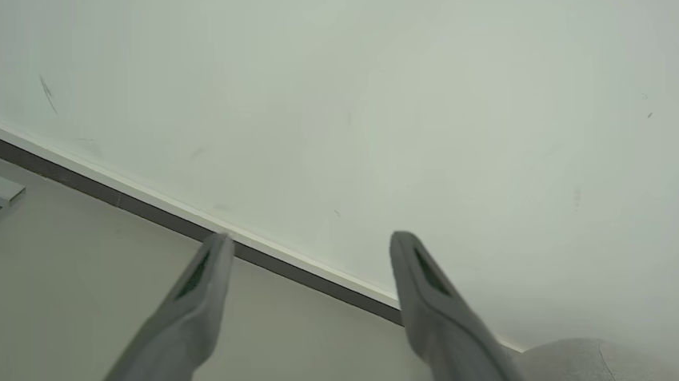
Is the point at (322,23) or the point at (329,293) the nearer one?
point at (322,23)
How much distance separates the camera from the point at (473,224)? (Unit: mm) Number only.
745
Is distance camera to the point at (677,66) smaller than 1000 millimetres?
Yes
